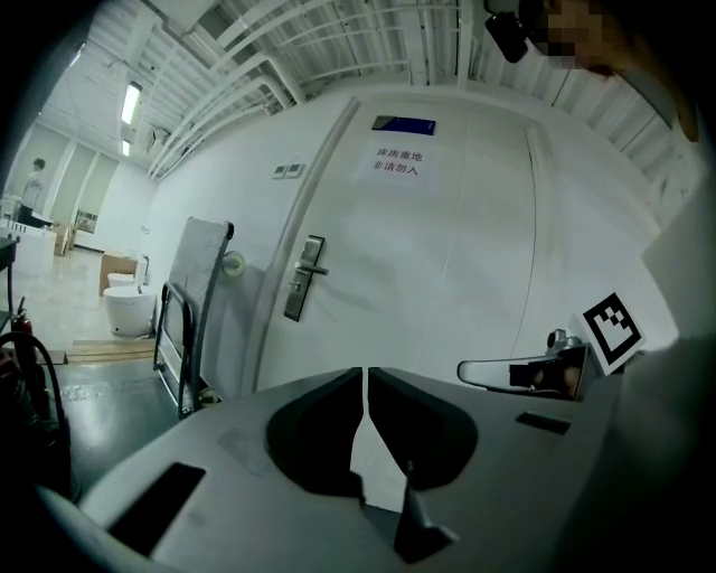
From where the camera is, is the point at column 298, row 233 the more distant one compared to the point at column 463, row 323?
Yes.
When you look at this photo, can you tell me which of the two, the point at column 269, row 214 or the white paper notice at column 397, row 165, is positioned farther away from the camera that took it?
point at column 269, row 214
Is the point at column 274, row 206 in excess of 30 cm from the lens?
Yes.
